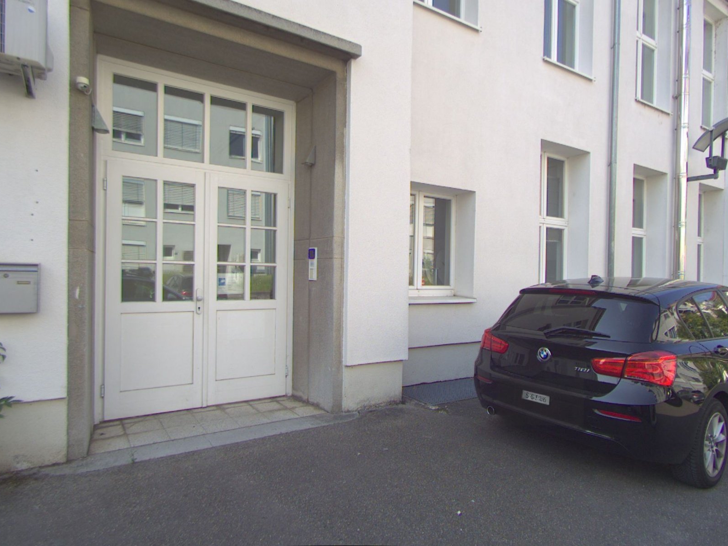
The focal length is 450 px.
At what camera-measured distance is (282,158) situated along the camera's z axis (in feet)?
16.5

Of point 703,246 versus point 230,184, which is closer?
point 230,184

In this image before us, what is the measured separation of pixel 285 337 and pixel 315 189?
164cm

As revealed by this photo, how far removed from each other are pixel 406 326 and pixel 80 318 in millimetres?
3600

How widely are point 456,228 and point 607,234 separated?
11.0ft

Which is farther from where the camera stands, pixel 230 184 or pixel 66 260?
pixel 230 184

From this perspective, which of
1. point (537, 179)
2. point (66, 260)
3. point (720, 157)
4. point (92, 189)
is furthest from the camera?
point (720, 157)

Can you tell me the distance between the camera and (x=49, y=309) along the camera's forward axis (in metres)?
3.07

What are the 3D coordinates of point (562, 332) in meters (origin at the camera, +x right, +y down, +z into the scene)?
(1.51, 0.44, 3.48)

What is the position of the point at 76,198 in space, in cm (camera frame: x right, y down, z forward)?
(-212, -53, 322)

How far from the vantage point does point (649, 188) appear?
9.66 m

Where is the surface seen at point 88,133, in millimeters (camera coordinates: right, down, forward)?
(-2303, -1117, 3654)

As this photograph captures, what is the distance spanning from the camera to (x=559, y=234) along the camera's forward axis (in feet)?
26.9

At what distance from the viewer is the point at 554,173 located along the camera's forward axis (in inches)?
329

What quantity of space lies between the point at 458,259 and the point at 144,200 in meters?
5.50

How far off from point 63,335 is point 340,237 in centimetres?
249

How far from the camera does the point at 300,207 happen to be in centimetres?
501

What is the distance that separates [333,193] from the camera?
4482 mm

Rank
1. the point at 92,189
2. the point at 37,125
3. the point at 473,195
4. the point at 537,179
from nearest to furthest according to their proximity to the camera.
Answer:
the point at 37,125 < the point at 92,189 < the point at 473,195 < the point at 537,179

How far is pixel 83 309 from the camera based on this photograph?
12.0 ft

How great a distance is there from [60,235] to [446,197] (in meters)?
4.93

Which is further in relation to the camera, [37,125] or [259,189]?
[259,189]

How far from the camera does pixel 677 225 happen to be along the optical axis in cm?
936
